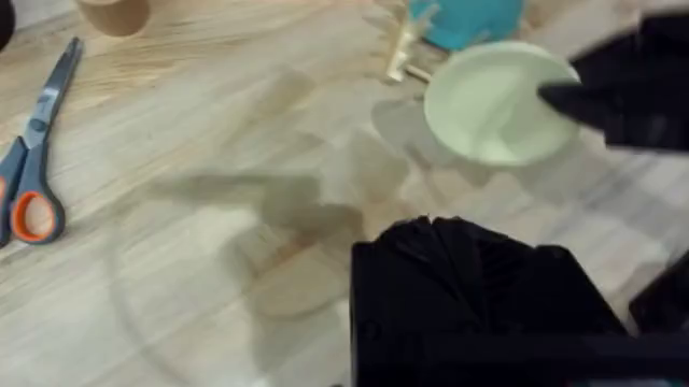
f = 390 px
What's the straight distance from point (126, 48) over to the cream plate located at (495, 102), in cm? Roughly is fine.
35 cm
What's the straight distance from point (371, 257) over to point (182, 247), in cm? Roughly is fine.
29 cm
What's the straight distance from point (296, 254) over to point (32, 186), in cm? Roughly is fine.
25 cm
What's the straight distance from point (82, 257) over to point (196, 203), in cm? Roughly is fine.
11 cm
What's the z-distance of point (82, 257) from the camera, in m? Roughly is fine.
0.37 m
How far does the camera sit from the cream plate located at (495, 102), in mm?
293 mm
